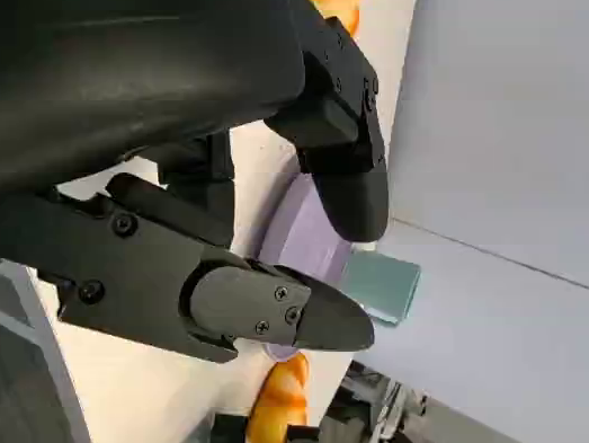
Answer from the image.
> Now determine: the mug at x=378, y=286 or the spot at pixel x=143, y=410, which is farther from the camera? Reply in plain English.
The mug at x=378, y=286, it's more distant.
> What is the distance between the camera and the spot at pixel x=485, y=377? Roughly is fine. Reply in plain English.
Close to 763 millimeters.
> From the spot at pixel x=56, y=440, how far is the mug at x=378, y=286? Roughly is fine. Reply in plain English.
Straight line: 1184 millimeters.
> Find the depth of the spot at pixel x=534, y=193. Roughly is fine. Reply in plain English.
It's 552 millimeters away.
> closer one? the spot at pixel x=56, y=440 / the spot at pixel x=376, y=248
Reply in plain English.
It looks like the spot at pixel x=376, y=248 is nearer.
